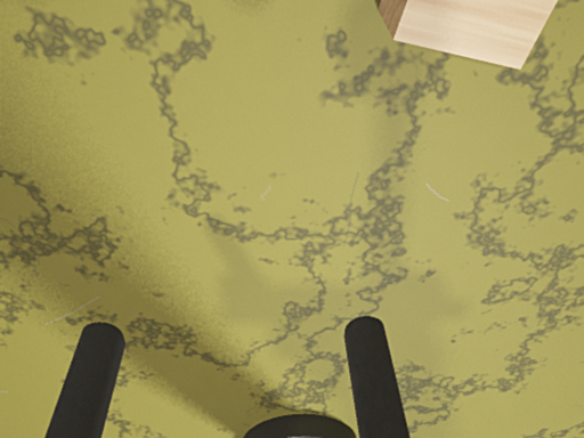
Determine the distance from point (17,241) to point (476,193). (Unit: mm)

228 millimetres

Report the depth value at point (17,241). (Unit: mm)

255 millimetres

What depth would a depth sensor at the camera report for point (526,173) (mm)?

239 millimetres

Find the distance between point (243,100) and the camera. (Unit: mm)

211 millimetres

